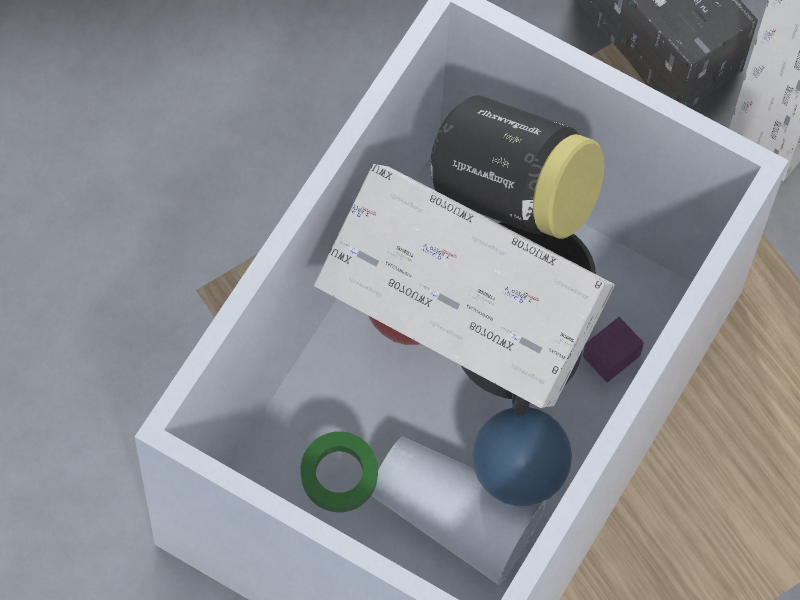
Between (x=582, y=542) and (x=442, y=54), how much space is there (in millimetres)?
347

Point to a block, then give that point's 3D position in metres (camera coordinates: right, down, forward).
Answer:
(613, 349), at (0.151, 0.035, 1.941)

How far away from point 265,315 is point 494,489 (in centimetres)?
19.2

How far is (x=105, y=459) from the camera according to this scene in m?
1.931

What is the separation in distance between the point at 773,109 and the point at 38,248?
0.537m

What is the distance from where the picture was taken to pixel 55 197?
200.8 cm

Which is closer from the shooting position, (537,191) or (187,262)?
(537,191)

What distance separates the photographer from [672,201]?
6.229 feet

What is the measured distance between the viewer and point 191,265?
1.990 metres

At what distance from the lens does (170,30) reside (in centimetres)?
206.3

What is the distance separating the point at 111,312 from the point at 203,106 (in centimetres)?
17.7

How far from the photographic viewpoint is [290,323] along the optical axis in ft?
6.167

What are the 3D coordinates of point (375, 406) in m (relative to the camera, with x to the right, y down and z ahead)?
(-0.017, 0.075, 1.948)

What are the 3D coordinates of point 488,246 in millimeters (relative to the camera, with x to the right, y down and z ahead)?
(56, -34, 1756)

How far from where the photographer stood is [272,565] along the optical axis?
1.784m

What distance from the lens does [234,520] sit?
174.2 cm

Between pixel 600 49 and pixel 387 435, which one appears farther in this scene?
pixel 600 49

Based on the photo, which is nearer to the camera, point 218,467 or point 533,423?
point 218,467
